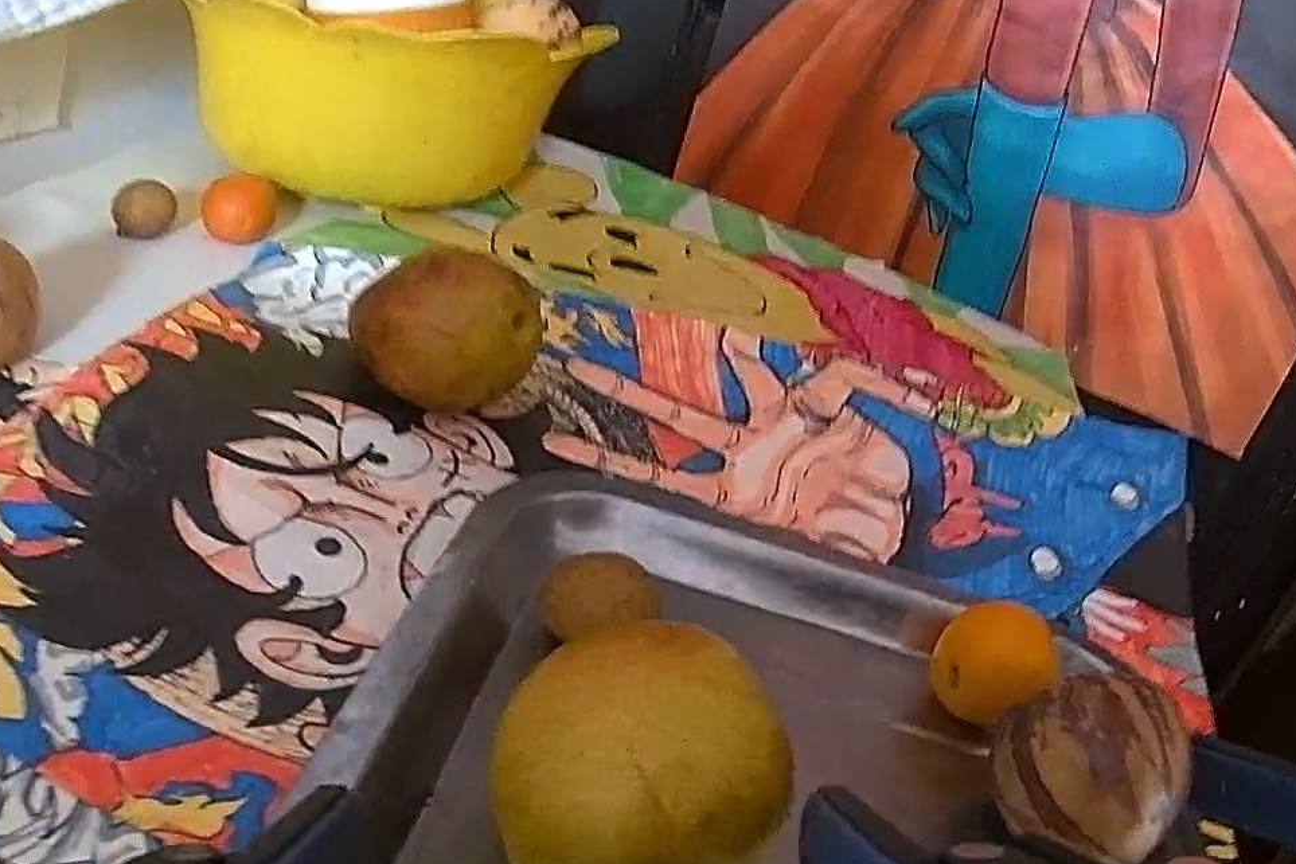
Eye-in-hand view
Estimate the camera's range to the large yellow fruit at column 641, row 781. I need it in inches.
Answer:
Maybe 6.1 inches.
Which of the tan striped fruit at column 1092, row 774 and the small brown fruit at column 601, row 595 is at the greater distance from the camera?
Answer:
The small brown fruit sits farther back.
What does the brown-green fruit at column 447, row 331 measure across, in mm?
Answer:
I'd put it at 53 millimeters.
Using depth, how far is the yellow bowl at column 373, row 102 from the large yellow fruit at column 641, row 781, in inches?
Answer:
It comes to 13.6 inches.
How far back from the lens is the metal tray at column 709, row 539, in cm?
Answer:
Estimated at 28.1 centimeters.
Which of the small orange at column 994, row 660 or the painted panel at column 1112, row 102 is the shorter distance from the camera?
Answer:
Closer: the small orange
